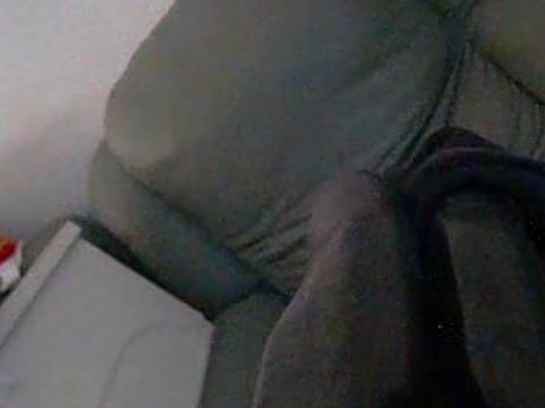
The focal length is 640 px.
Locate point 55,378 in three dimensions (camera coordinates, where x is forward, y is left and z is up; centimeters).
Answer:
(81.2, 25.5, -20.8)

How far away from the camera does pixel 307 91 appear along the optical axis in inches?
34.64

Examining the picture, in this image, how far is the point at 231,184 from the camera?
937 mm

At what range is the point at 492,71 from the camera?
865 millimetres

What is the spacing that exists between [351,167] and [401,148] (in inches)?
2.95

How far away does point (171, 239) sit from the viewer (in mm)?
1045

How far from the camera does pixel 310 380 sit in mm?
62

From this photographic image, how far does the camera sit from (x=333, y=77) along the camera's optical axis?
0.872 m

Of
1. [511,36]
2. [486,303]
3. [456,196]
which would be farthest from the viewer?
[511,36]

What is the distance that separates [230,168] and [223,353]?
0.882ft

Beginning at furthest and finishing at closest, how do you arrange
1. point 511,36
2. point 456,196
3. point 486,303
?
point 511,36 > point 456,196 > point 486,303

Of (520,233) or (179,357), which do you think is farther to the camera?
(179,357)

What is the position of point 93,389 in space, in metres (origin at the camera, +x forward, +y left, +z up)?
(0.826, 0.215, -0.226)

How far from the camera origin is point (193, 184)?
96.2cm

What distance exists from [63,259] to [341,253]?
931mm

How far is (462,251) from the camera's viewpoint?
0.075m

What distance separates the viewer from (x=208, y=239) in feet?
3.368

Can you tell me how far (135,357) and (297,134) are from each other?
371 mm

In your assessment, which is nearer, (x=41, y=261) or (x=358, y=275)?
(x=358, y=275)

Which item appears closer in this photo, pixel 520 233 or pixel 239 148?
pixel 520 233

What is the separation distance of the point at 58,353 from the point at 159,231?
0.877 feet

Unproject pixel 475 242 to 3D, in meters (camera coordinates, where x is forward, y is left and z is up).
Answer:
(0.076, -0.025, -0.005)
